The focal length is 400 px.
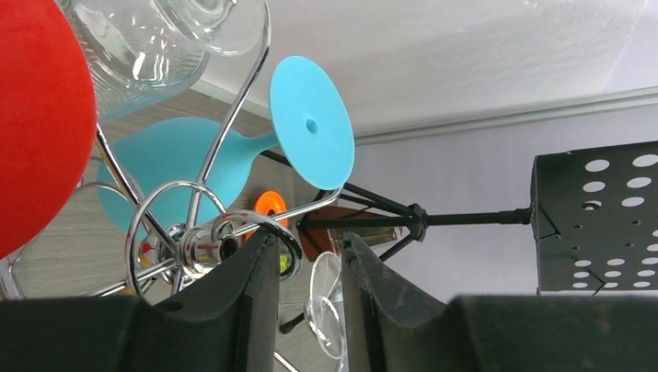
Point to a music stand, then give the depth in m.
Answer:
(620, 211), 0.506 m

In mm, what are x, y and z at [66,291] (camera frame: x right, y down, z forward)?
(-278, 112, 412)

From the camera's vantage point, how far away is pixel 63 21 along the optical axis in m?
0.08

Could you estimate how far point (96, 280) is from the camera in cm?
44.2

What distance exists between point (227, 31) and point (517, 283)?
869 millimetres

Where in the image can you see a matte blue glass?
[312,133]

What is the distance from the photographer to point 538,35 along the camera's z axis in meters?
0.54

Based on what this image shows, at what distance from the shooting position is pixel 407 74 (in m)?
0.66

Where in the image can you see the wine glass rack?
[199, 246]

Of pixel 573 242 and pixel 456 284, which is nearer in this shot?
pixel 573 242

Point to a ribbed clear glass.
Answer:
(160, 28)

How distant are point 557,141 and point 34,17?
0.95 metres

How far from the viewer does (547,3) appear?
0.47 metres

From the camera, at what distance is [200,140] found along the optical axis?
0.26 m

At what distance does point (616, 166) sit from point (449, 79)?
311 mm

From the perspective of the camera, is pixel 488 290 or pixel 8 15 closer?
pixel 8 15

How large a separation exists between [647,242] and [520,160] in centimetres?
35.2

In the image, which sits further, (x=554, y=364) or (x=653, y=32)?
(x=653, y=32)

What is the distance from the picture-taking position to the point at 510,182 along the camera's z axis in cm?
88.3

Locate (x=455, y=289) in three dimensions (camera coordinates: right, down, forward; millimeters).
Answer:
(287, 237, 910)

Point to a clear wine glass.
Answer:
(328, 305)

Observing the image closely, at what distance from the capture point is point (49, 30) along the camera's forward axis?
0.08 m
